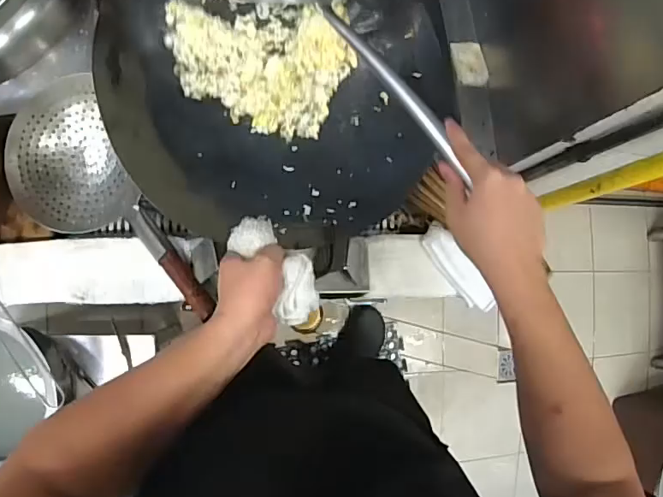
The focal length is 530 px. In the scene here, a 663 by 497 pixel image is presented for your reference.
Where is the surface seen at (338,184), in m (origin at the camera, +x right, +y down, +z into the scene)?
(0.009, -0.081, 0.669)

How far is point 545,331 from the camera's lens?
438 millimetres

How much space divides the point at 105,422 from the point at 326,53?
0.543m

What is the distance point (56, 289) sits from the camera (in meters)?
0.663

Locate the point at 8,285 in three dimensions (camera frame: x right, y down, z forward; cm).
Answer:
(-45.1, 4.9, 63.8)

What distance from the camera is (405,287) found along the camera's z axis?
2.473ft

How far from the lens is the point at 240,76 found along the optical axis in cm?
67.0

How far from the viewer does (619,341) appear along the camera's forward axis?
160.7 centimetres

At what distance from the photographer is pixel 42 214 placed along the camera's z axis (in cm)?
68.9

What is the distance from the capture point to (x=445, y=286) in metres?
0.753

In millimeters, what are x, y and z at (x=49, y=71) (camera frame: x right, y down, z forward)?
(-469, -313, 772)

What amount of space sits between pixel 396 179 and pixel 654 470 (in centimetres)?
129.2

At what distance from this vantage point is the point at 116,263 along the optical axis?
2.211 feet

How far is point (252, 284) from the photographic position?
507 mm
